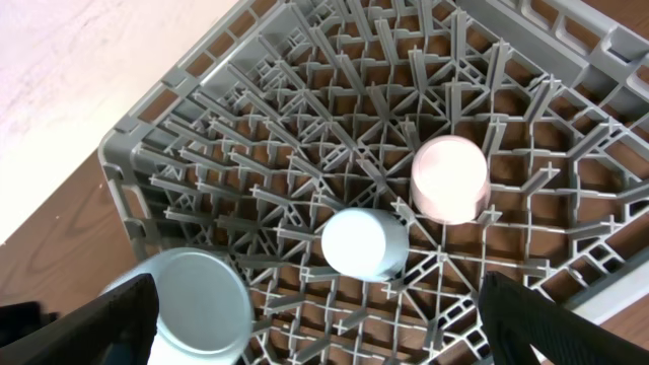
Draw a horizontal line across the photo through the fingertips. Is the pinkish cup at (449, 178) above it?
yes
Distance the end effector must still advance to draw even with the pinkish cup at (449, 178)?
167 millimetres
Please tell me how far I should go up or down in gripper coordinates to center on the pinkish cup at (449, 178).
down: 36 millimetres
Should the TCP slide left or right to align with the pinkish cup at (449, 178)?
right
